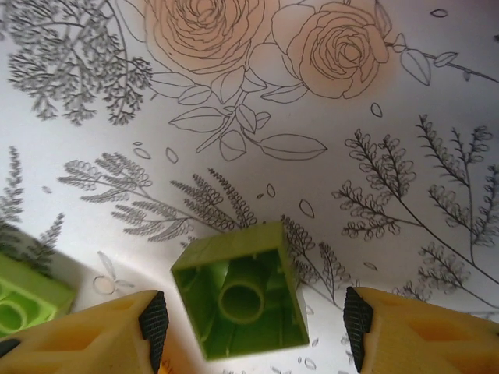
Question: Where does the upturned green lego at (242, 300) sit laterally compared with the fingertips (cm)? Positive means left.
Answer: 0.4

